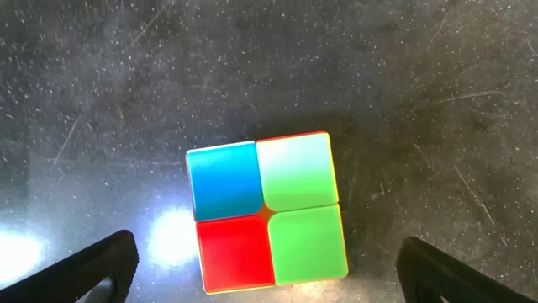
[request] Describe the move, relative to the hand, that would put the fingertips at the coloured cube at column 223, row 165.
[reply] Left 0.6 inches, then up 1.1 inches, then forward 0.2 inches.
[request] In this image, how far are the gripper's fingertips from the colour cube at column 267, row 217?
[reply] 0.5 inches.
